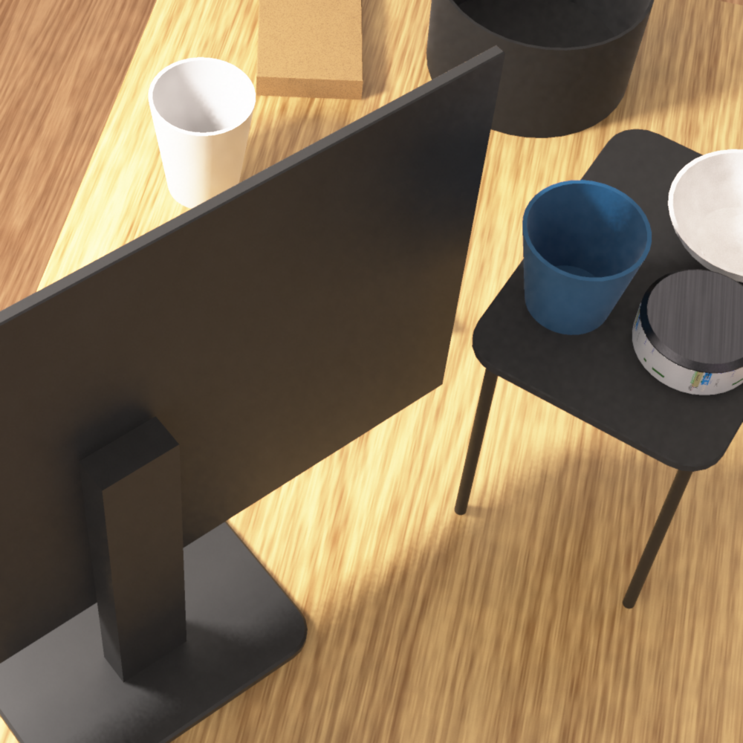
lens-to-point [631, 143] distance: 1.3 metres
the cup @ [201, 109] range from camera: 1.5 metres
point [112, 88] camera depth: 2.8 metres
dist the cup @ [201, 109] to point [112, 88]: 1.4 metres
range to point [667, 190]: 1.2 metres
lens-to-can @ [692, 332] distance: 1.1 metres
